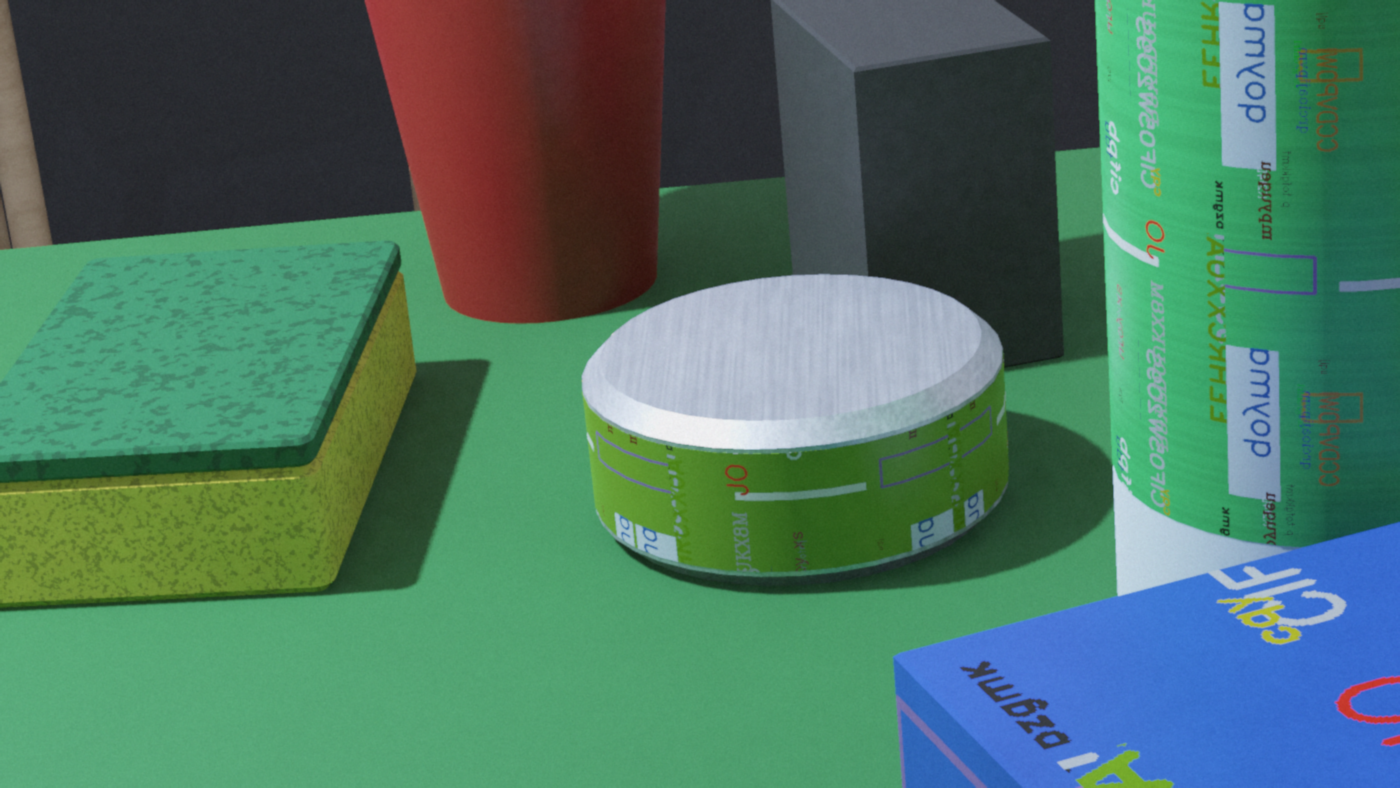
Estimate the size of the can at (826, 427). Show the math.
True size ≈ 8.3 cm
Edges: (589, 451), (1005, 409)
Apparent size = √((1005 - 589)² + (451 - 409)²) = 418 px
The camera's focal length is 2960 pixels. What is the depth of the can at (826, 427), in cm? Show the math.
Depth = focal length × true size / apparent size = 2960 × 8.3 / 418 = 58.8 cm
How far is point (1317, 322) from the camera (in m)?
0.47
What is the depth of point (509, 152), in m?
0.69
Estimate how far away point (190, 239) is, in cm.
79.6
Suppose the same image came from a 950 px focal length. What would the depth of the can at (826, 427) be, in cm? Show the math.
Depth = focal length × true size / apparent size = 950 × 8.3 / 418 = 18.9 cm
